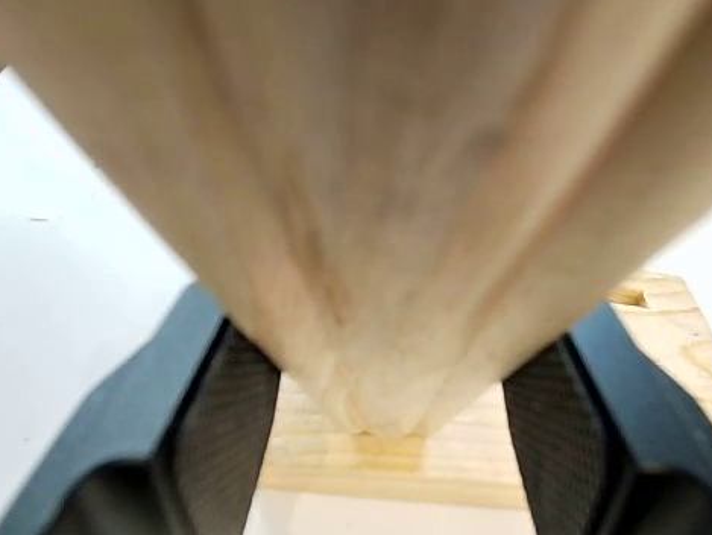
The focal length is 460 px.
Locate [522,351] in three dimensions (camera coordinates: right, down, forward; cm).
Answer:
(2.6, 1.3, 7.0)

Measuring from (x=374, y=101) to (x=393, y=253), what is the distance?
2.1cm

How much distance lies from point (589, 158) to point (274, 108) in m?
0.03

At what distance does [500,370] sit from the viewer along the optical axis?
0.07m

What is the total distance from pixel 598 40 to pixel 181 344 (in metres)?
0.06

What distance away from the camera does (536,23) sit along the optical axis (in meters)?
0.04

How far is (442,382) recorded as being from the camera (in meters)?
0.08

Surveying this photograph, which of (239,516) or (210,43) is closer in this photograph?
(210,43)

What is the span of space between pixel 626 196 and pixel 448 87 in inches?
0.90

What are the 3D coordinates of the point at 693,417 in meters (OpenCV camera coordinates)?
(0.041, 0.018, 0.055)

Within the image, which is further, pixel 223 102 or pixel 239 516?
pixel 239 516

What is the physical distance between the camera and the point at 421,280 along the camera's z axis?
0.200 feet

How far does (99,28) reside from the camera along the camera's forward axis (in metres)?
0.04

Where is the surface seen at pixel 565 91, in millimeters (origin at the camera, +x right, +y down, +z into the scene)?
(18, -15, 39)

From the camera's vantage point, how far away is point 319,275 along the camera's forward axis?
2.45 inches

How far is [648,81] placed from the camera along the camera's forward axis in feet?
0.12

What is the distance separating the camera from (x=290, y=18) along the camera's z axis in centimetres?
3.8

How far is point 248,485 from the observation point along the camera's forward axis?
0.248 ft
